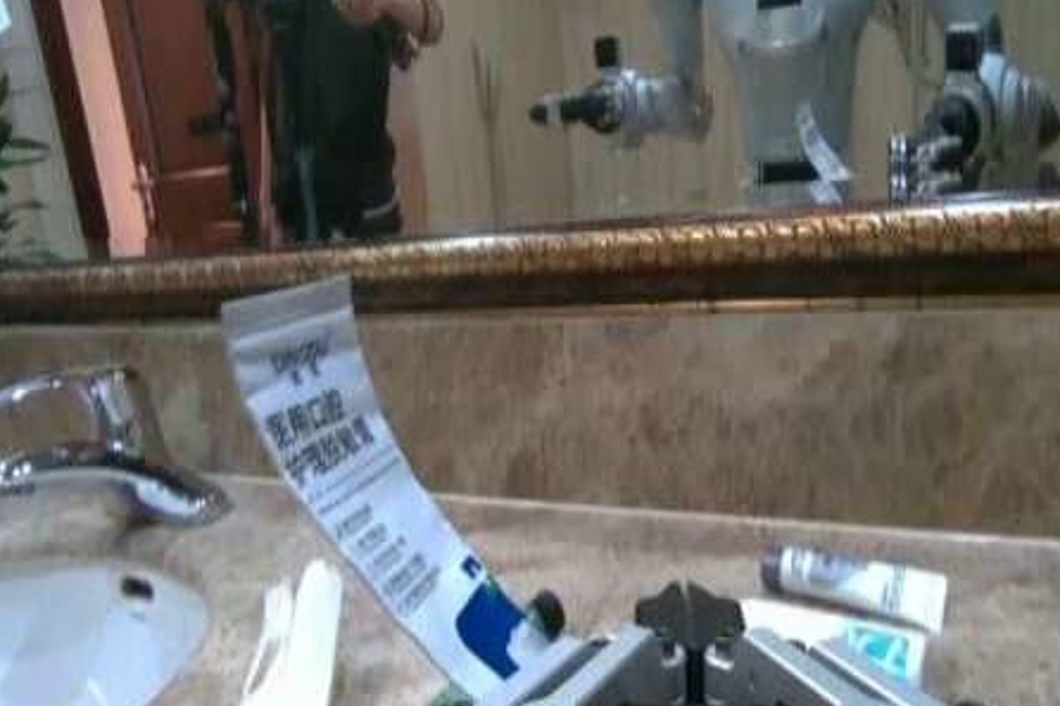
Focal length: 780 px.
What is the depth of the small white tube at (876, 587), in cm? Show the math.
Actual span ≈ 11.4 cm
Edge pixels: (762, 559), (945, 605)
Span in pixels = √((945 - 762)² + (605 - 559)²) = 189 px
Distance from the camera = focal length · actual span / span in pixels = 780 · 11.4 / 189 = 47.0 cm
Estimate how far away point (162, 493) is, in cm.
72.1
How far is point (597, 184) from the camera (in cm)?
289.7
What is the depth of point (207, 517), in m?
0.731
